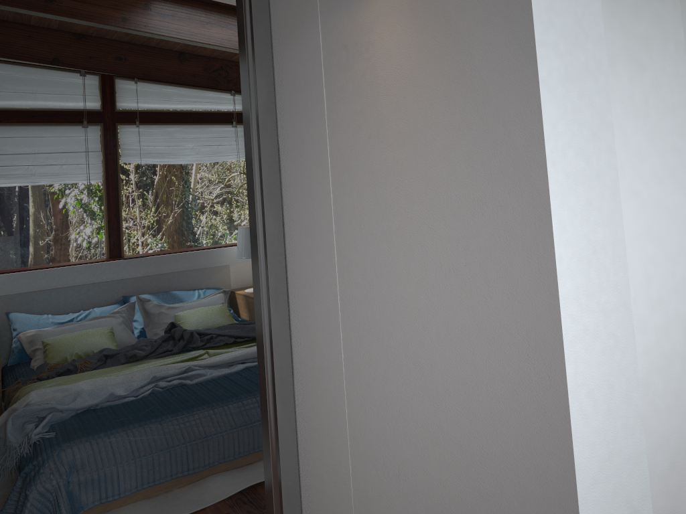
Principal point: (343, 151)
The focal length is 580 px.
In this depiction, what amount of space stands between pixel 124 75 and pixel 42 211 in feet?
4.51

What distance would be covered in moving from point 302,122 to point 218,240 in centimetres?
454

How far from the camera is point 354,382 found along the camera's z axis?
1.17 meters

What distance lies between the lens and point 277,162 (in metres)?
1.42

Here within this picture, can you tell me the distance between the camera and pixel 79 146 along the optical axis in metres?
5.02

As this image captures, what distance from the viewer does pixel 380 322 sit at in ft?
3.57

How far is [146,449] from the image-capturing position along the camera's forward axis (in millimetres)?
2741

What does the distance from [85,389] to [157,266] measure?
1965mm

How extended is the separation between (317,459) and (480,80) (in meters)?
0.94

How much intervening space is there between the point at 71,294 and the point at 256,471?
259cm

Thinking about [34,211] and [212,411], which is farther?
[34,211]

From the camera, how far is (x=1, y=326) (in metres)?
4.46

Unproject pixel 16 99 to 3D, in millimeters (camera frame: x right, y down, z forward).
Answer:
(-2677, -424, 4791)

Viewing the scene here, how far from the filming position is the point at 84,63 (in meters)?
5.15

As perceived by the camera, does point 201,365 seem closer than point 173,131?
Yes

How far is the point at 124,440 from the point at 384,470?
2144mm

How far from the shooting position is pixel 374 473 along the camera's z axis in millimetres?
1116

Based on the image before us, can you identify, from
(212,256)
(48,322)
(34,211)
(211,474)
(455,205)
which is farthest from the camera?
(212,256)

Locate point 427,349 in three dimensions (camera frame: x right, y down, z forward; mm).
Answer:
(141, 333, 978)

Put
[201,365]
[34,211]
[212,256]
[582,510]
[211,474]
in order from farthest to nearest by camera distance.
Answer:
[212,256]
[34,211]
[201,365]
[211,474]
[582,510]

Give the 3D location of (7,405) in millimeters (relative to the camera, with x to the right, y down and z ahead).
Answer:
(-2164, 1639, 3765)

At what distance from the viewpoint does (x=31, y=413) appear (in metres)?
2.88

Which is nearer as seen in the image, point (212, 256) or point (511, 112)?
point (511, 112)
